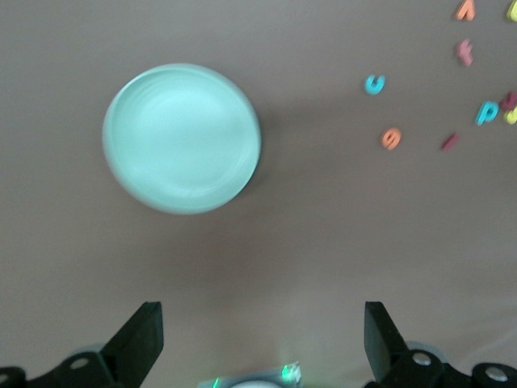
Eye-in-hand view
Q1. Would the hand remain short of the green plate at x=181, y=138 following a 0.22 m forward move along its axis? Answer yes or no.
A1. yes

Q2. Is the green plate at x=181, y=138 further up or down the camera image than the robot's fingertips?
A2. Up.

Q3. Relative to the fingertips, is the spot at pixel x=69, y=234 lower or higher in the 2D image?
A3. Higher.

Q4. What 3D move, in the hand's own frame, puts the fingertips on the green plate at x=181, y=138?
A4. 5.2 in left / 3.6 in up / 12.3 in forward.

